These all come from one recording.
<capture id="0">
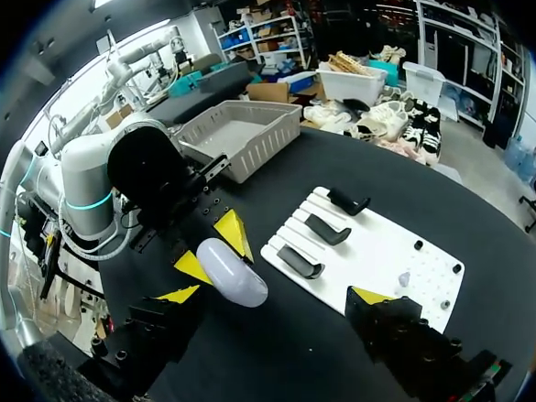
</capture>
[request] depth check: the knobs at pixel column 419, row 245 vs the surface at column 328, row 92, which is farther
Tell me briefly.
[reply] The surface at column 328, row 92.
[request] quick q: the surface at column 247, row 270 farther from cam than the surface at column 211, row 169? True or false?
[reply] false
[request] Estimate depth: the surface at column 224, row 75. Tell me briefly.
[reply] 110.7 cm from the camera.
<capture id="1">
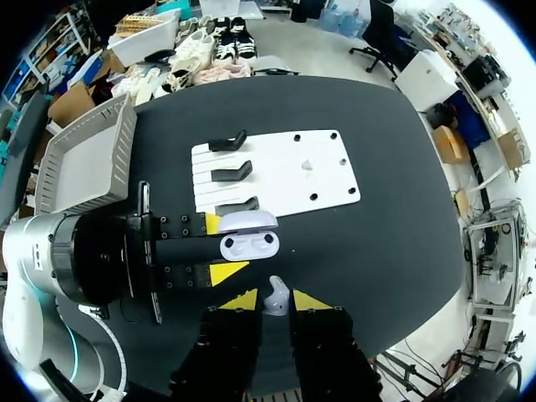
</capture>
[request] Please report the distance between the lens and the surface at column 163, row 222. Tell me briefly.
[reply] Estimated at 15.2 cm.
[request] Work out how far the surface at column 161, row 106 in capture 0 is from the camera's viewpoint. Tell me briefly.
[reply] That's 171.9 cm.
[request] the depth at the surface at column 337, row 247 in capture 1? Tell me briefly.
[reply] The camera is 32.3 cm from the surface at column 337, row 247 in capture 1.
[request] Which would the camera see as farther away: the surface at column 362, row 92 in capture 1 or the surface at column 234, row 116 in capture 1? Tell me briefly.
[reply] It would be the surface at column 362, row 92 in capture 1.
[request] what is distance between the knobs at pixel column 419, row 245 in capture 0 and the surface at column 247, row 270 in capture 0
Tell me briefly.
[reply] The distance is about 25.5 cm.
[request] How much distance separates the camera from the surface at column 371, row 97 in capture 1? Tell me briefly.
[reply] Approximately 43.8 cm.
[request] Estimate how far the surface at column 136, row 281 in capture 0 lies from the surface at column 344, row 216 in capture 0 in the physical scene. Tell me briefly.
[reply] They're about 43.5 cm apart.
